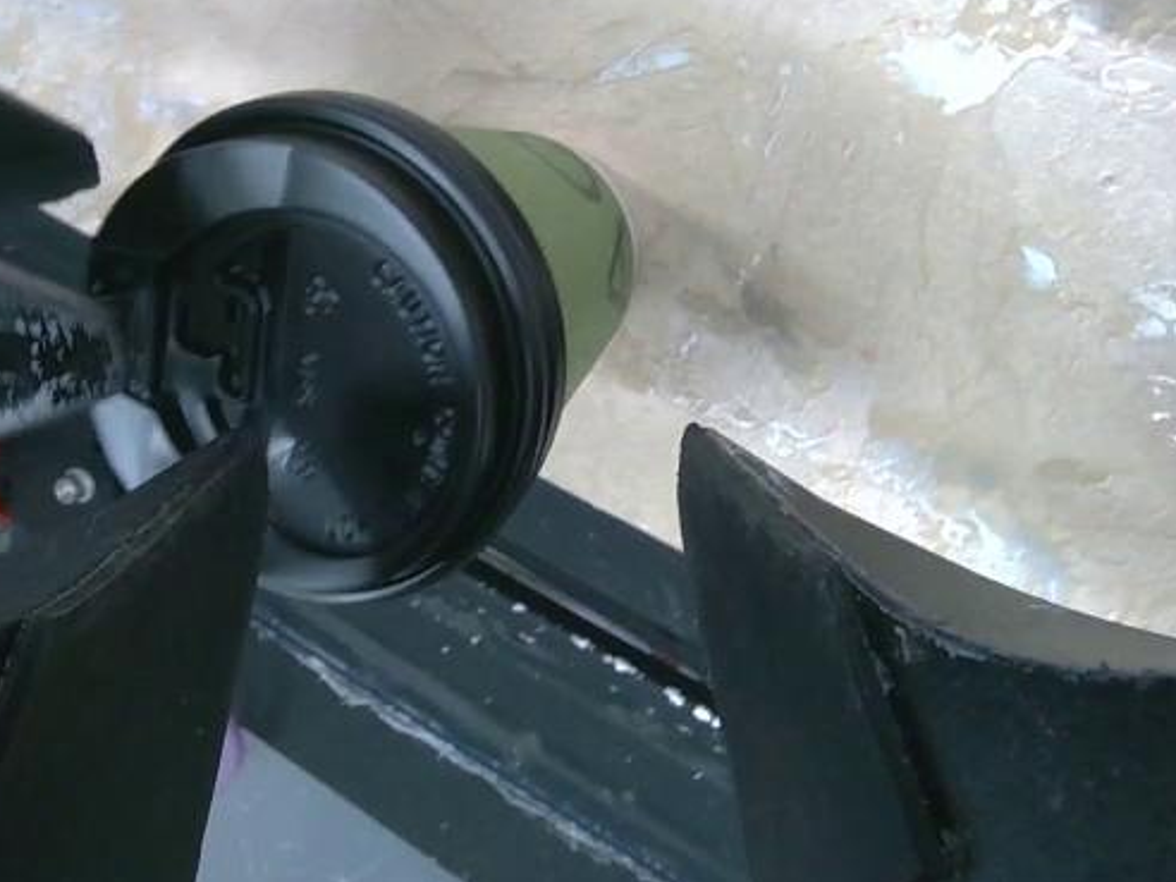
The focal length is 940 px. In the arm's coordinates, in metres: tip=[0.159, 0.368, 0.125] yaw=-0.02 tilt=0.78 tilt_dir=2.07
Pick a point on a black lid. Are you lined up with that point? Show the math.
Black lid: pixel (340, 288)
Spot straight below the gripper: (469, 450)
Error right in the image: about -0.019 m
Error up in the image: about 0.027 m
Image right, in the arm's axes = (cos(yaw), sin(yaw)) = (cos(-0.02), sin(-0.02)) = (1.000, -0.020)
Image up, in the arm's axes = (-sin(yaw), cos(yaw)) = (0.020, 1.000)
Move = error right * image right + error up * image up = -0.019 * (1.000, -0.020) + 0.027 * (0.020, 1.000) = (-0.018, 0.027) m
New position = tip + move = (0.159, 0.368) + (-0.018, 0.027) = (0.141, 0.395) m
Distance to move = sqrt((-0.018)^2 + 0.027^2) = 0.032 m
Lined up (within 0.02 m)? 0.032 >= 0.02, so no
